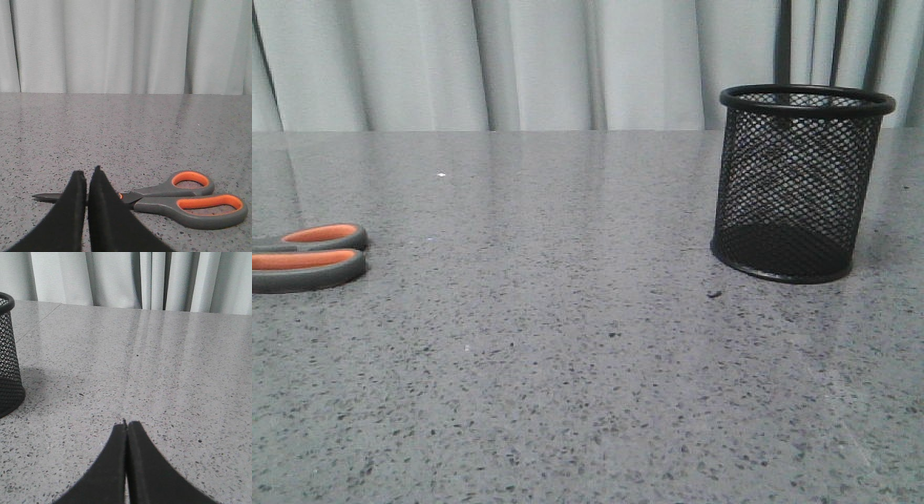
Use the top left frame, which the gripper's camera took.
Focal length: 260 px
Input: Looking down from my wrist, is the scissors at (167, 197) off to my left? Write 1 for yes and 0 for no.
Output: 0
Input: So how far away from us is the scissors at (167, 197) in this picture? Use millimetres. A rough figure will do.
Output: about 250 mm
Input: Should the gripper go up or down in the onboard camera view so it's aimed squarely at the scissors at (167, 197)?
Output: down
